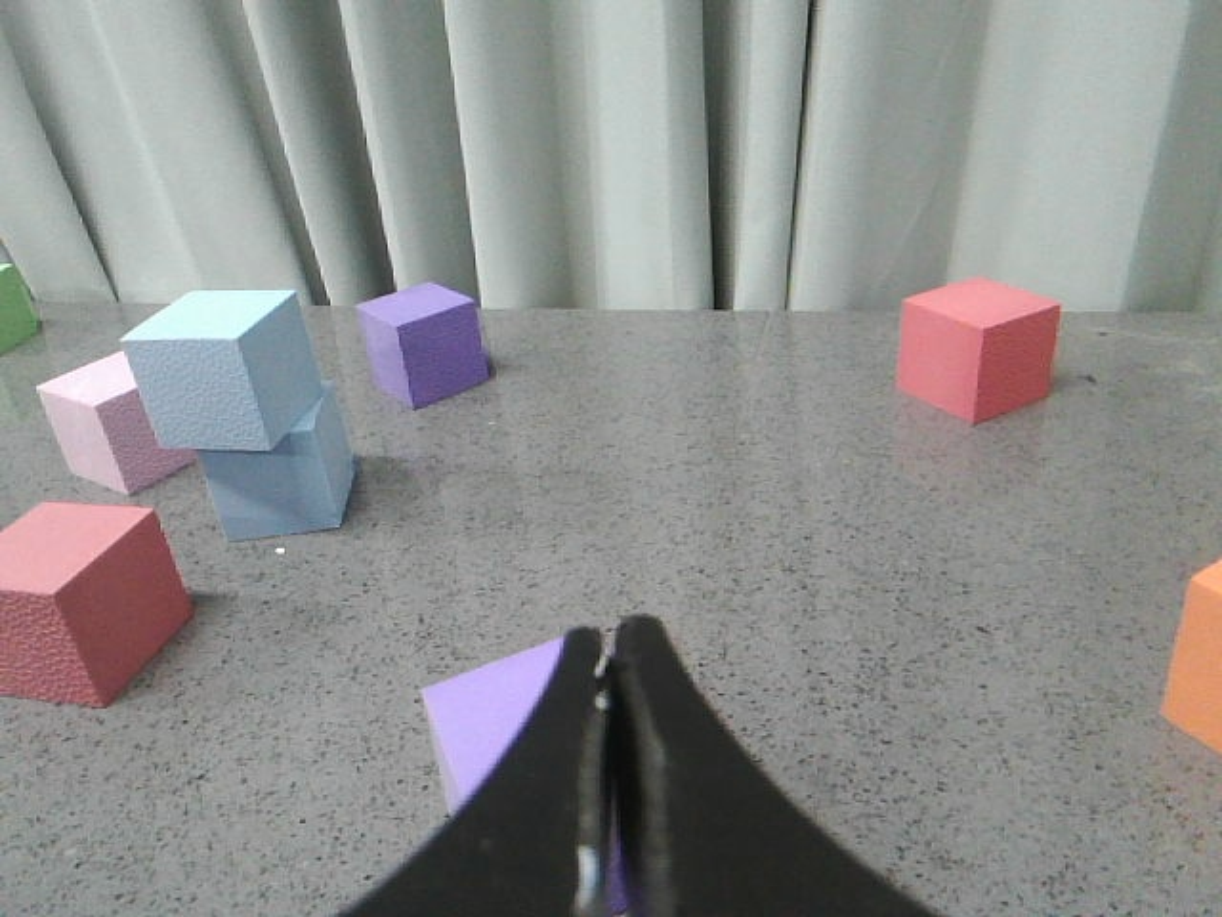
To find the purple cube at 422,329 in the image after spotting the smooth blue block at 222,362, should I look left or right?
right

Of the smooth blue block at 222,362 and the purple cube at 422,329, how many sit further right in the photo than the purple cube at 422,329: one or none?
none

